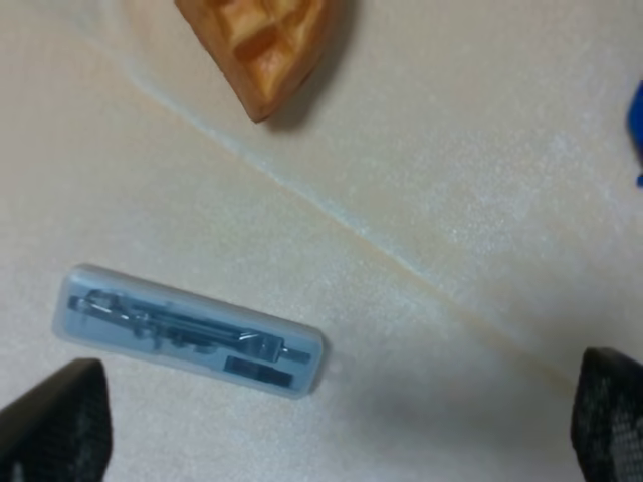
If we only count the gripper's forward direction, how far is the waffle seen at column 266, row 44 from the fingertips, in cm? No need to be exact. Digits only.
15
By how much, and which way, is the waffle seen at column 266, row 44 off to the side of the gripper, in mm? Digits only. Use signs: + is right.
-20
